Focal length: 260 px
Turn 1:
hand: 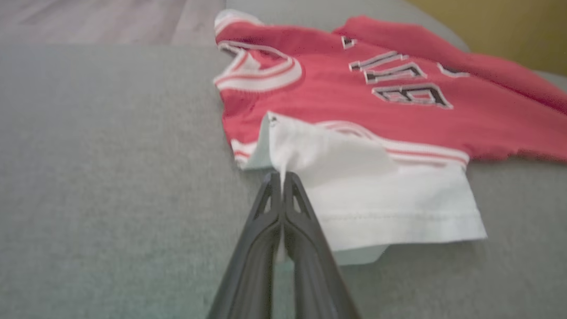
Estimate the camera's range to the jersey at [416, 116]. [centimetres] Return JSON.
{"result_cm": 21.6}

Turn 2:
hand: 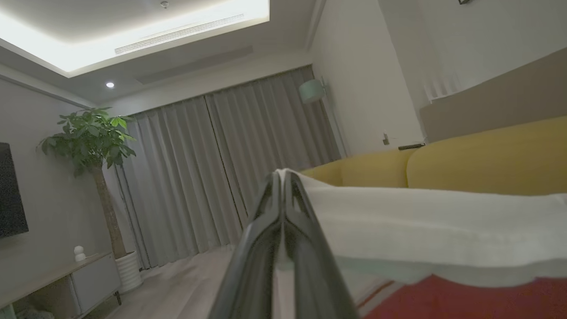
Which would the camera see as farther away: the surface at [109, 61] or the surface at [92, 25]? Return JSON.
{"result": "surface at [109, 61]"}

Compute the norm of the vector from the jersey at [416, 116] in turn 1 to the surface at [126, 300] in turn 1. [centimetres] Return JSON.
{"result_cm": 23.0}

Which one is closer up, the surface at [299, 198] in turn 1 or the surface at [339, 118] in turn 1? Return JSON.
{"result": "surface at [299, 198] in turn 1"}

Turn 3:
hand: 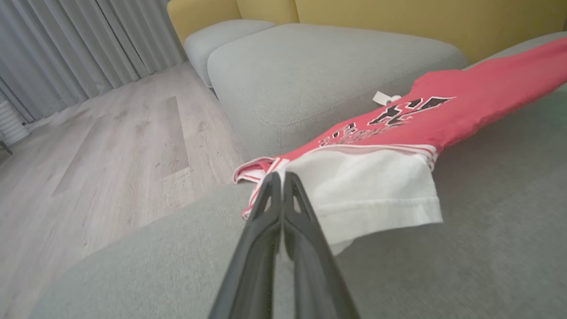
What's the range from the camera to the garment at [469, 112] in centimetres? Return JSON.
{"result_cm": 23.3}

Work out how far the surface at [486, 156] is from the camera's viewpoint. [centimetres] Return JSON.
{"result_cm": 26.1}

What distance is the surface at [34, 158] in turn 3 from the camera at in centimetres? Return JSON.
{"result_cm": 178.8}

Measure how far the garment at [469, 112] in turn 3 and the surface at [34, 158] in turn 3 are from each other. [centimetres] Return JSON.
{"result_cm": 252.8}

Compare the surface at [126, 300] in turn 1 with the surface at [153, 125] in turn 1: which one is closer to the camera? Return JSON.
{"result": "surface at [126, 300] in turn 1"}

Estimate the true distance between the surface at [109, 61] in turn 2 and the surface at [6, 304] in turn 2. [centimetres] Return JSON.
{"result_cm": 218.6}

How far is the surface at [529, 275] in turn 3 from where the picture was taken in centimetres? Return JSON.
{"result_cm": 17.1}

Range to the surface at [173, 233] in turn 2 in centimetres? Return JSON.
{"result_cm": 331.4}

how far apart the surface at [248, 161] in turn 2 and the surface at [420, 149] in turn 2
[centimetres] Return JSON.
{"result_cm": 239.3}

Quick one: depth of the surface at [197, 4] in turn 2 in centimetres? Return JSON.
{"result_cm": 229.9}

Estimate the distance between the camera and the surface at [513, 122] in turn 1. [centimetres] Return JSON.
{"result_cm": 22.9}

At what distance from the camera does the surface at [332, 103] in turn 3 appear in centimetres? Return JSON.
{"result_cm": 55.7}

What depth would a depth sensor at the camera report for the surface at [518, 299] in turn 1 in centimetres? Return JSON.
{"result_cm": 12.6}

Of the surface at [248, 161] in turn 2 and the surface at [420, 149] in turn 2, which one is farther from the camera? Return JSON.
{"result": "surface at [248, 161] in turn 2"}

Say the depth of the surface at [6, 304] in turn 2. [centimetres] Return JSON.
{"result_cm": 129.6}

